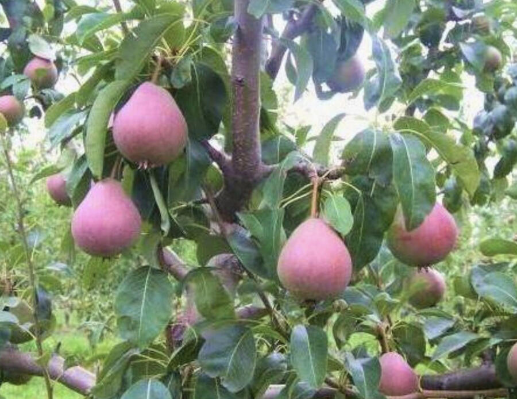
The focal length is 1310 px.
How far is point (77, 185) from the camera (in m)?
1.36
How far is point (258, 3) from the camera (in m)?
1.20
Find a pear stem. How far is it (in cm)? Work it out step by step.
Position in the image: (315, 196)
Edges: (313, 217), (316, 175)
Apparent span = sqrt((316 - 313)^2 + (217 - 175)^2) = 42 px
Actual span: about 4.1 cm
Distance = focal length * actual span / apparent span = 1310 * 4.1 / 42 = 127.9 cm
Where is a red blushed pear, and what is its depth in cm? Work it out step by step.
Position in the image: (150, 127)
Edges: (147, 81), (153, 165)
Apparent span = sqrt((153 - 147)^2 + (165 - 81)^2) = 84 px
Actual span: about 8.1 cm
Distance = focal length * actual span / apparent span = 1310 * 8.1 / 84 = 126.3 cm
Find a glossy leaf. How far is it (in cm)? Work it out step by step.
Position in the image: (101, 124)
Edges: (91, 171), (112, 81)
Apparent span = sqrt((112 - 91)^2 + (171 - 81)^2) = 92 px
Actual span: about 8.9 cm
Distance = focal length * actual span / apparent span = 1310 * 8.9 / 92 = 126.7 cm
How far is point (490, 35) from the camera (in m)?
1.89
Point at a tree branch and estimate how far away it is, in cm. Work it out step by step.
Position in the image: (289, 35)
Edges: (266, 72), (313, 4)
Apparent span = sqrt((313 - 266)^2 + (72 - 4)^2) = 83 px
Actual span: about 9.2 cm
Distance = focal length * actual span / apparent span = 1310 * 9.2 / 83 = 145.2 cm
